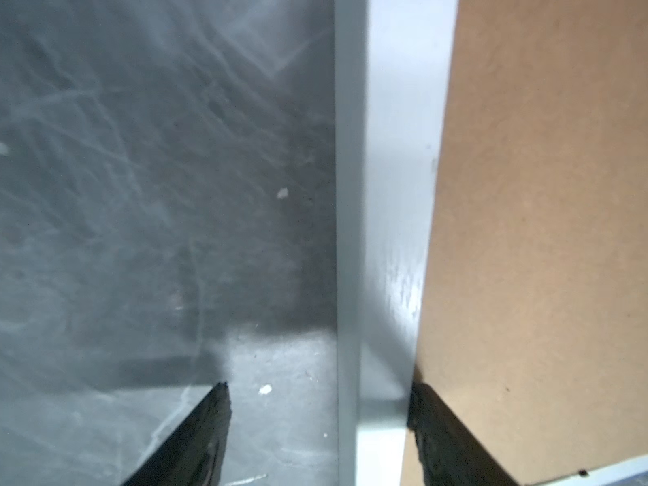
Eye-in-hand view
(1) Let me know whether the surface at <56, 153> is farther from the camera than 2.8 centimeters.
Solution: Yep
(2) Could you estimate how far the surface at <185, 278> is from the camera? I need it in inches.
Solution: Roughly 3.3 inches from the viewpoint.
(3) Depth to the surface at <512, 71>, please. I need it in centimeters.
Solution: Close to 6.9 centimeters.
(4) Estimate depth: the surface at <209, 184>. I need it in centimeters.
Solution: 7.7 centimeters, roughly.
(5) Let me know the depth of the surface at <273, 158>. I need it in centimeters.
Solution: It's about 7.8 centimeters away.
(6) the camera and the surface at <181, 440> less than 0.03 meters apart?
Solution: Nope
